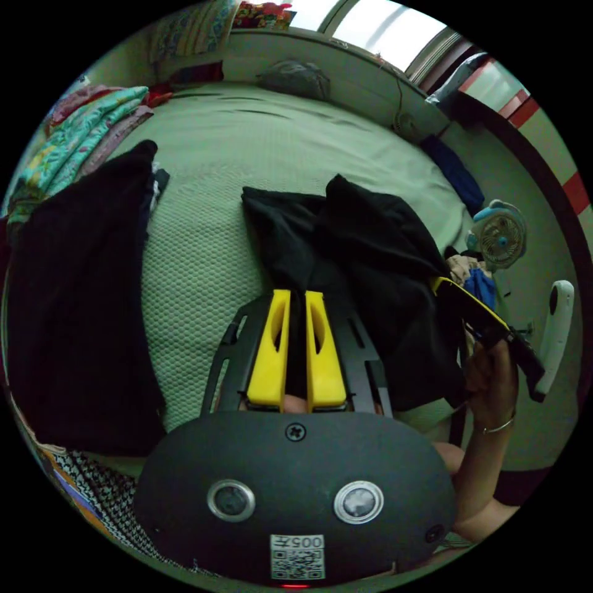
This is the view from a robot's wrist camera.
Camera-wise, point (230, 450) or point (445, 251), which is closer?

point (230, 450)

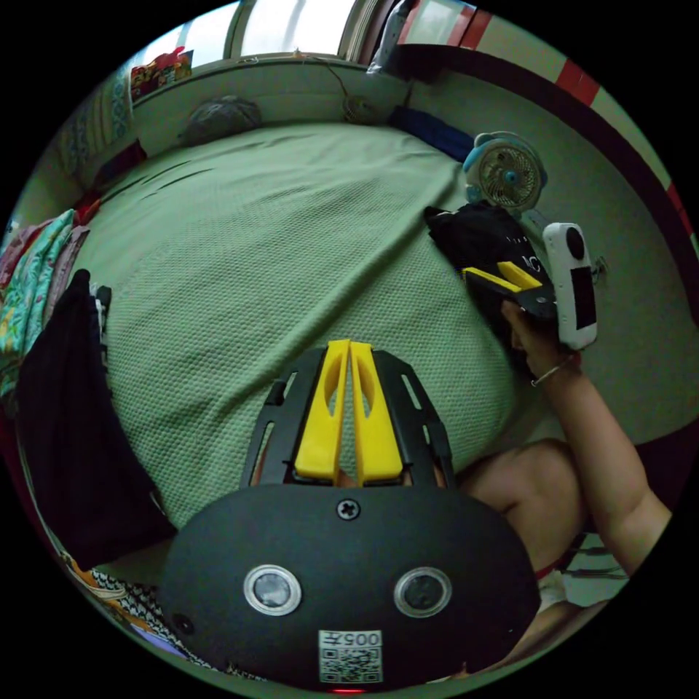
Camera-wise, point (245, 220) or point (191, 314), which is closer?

point (191, 314)

